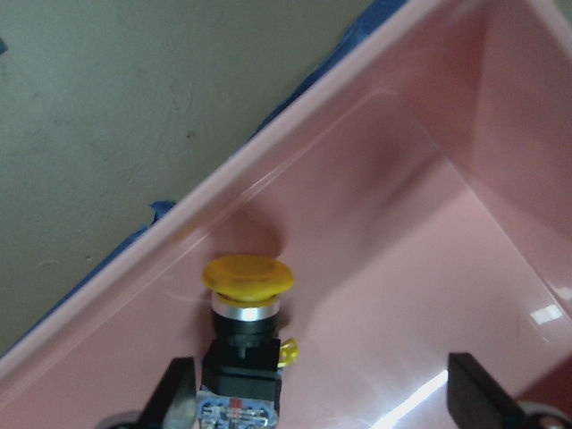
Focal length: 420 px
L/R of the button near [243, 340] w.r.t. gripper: left
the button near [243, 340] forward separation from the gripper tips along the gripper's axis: 0.9 centimeters
